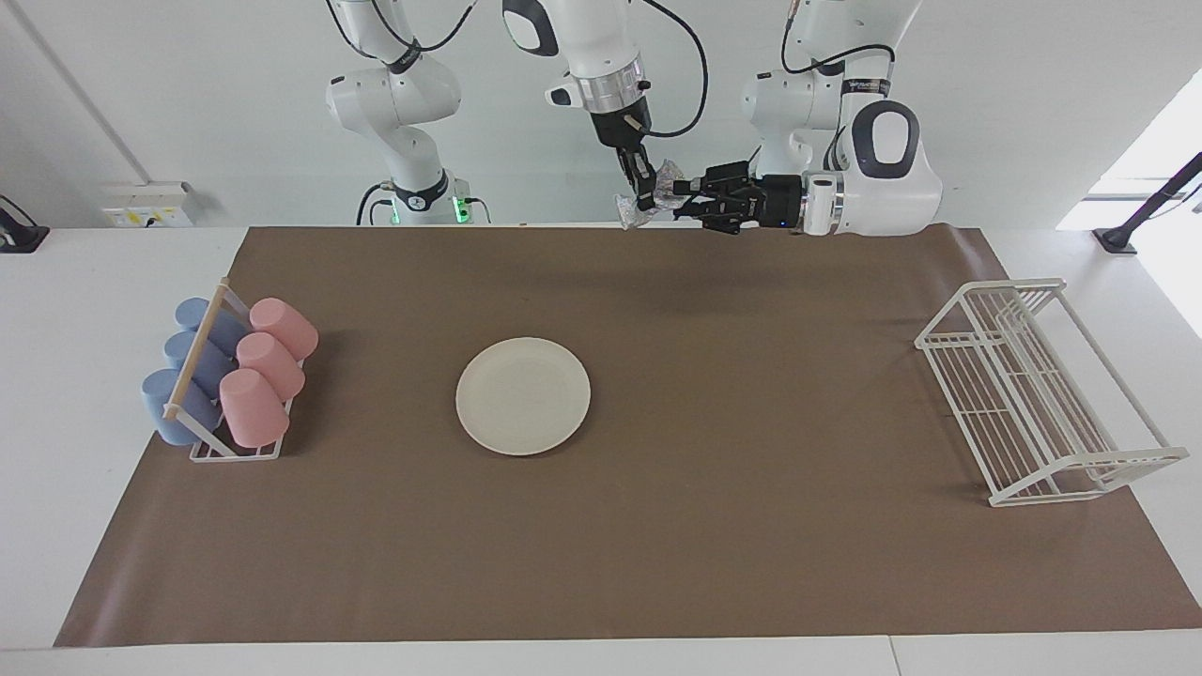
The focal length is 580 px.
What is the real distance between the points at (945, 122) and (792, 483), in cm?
148.0
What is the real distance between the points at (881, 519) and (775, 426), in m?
0.208
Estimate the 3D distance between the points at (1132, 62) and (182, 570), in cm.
255.4
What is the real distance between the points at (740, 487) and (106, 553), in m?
0.944
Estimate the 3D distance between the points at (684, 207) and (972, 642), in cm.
72.3
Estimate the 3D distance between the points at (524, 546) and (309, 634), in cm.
30.5
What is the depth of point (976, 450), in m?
0.938
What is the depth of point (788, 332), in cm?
109.0
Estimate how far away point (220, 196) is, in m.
1.909
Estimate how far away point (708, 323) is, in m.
1.104
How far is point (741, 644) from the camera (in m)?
0.782
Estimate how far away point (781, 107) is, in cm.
112.2
